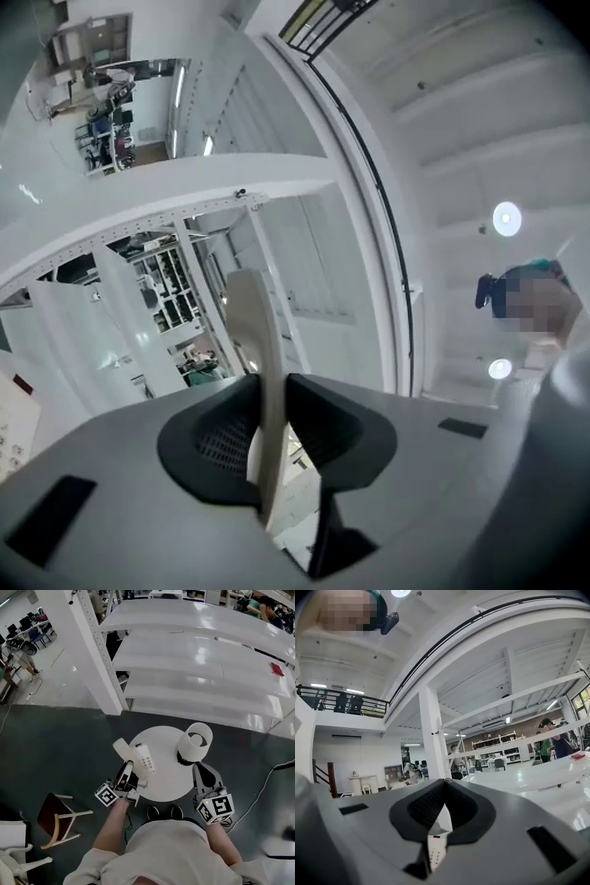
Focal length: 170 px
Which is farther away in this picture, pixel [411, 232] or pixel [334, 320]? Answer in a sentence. My answer is pixel [411, 232].
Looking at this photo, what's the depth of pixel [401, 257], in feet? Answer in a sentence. I'd estimate 7.7 feet.
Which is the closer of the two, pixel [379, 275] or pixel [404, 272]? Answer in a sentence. The closer one is pixel [379, 275].
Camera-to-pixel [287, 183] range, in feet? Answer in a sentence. It's about 3.3 feet away.
